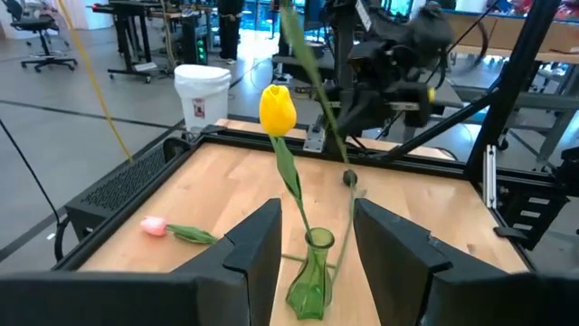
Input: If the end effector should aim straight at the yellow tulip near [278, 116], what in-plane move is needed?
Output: 0.9 inches left; 0.4 inches up.
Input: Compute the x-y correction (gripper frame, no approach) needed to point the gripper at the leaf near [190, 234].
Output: 7.3 inches left; 8.8 inches down.
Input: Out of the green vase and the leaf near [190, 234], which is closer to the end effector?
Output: The green vase.
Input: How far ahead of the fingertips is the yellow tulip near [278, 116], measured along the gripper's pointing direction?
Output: Roughly 5.8 inches.
